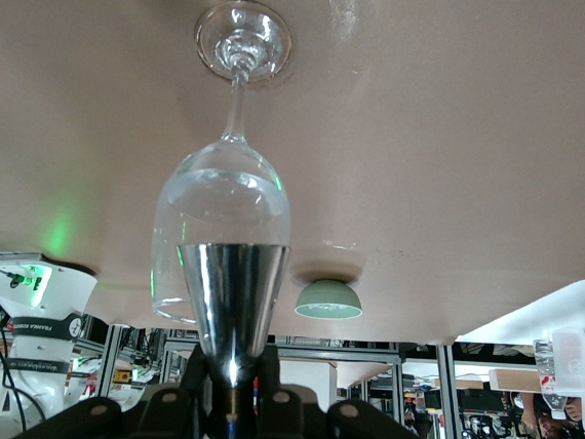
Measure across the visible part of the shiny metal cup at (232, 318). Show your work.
True size ~ 4.9 cm
Edges: (231, 388), (234, 244)
Size in the image = sqrt((234 - 231)**2 + (388 - 244)**2) = 144 px
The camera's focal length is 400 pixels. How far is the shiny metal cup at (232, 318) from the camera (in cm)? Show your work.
Depth = focal length * true size / size in the image = 400 * 4.9 / 144 = 13.6 cm
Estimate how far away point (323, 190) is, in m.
0.468
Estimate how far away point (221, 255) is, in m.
0.128
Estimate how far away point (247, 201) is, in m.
0.210
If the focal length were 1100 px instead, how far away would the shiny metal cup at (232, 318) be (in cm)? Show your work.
Depth = focal length * true size / size in the image = 1100 * 4.9 / 144 = 37.4 cm
